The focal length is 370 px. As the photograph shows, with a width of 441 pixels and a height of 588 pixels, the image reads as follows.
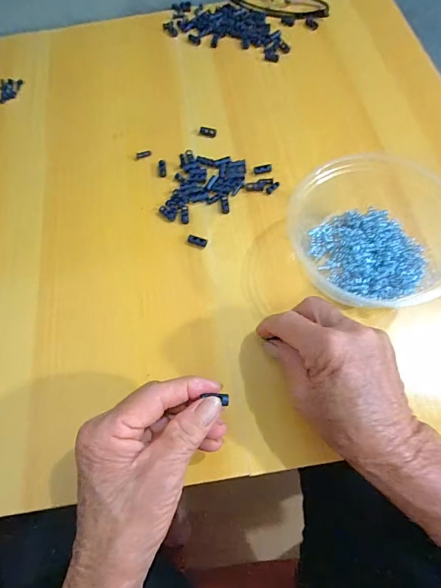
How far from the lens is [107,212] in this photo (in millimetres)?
380

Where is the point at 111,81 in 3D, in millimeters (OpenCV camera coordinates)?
(-138, -268, 464)

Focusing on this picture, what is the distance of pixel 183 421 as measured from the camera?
22.8cm

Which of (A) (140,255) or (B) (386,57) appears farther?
(B) (386,57)

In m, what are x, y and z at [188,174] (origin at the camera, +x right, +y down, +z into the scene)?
(-0.033, -0.125, 0.385)

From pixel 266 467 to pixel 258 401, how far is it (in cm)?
4.8

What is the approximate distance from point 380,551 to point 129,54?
631 millimetres

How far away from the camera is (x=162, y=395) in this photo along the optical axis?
0.23 metres

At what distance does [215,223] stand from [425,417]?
1.982ft

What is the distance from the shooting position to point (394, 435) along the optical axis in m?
0.22

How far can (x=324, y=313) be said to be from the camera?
0.26 metres

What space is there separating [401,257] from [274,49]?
327mm

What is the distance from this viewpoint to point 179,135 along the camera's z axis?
0.41 metres

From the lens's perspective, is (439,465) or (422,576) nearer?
(439,465)

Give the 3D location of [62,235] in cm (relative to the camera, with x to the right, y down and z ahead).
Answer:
(-15.9, -5.9, 37.1)

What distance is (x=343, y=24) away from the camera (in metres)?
0.47

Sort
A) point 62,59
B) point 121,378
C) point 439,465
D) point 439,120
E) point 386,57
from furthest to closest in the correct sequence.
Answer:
point 62,59 > point 386,57 > point 439,120 > point 121,378 > point 439,465

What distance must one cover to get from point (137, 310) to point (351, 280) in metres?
0.19

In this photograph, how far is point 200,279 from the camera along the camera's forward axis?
340mm

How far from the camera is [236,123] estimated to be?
0.42m

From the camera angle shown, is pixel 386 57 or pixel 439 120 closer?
pixel 439 120

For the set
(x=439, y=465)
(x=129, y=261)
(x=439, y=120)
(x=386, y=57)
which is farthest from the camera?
(x=386, y=57)

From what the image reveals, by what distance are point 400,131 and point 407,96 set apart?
0.168 feet
